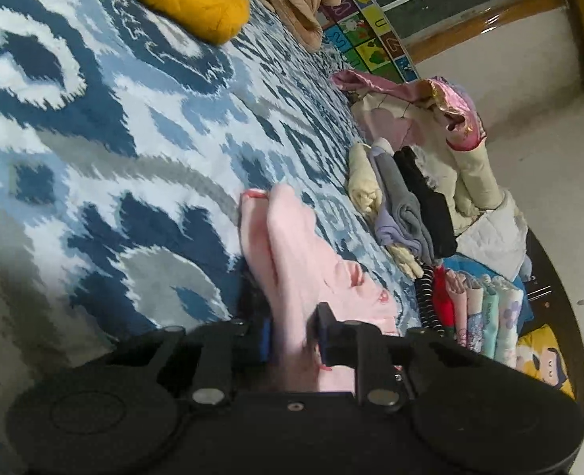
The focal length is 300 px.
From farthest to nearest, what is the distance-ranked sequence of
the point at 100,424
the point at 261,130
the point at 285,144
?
the point at 285,144
the point at 261,130
the point at 100,424

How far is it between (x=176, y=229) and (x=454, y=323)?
20.74 inches

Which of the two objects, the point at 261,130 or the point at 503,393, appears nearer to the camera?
the point at 503,393

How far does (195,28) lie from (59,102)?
0.187 m

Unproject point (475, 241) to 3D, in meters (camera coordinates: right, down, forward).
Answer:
(0.674, 0.012, 0.936)

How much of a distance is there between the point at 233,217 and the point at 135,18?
178 mm

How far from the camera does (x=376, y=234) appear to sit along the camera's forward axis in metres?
0.422

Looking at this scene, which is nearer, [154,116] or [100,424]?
[100,424]

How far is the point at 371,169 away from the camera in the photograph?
436 millimetres

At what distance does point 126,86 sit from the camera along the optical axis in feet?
0.423

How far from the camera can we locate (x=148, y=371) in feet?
0.206

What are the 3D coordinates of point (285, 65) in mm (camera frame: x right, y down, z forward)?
(-13, -321, 486)

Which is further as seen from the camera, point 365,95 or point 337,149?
point 365,95

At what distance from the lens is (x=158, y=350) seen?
0.075m

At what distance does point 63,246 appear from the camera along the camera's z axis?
7.7 cm

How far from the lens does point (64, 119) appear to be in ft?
0.293

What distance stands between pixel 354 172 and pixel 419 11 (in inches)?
60.20

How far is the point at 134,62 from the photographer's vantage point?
14.0 cm

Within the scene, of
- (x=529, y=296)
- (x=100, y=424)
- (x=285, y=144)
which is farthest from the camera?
(x=529, y=296)

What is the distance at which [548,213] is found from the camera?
113.5 cm

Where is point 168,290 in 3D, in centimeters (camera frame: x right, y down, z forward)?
(-5.0, 2.1, 11.1)

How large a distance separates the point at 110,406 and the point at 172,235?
3.36 inches
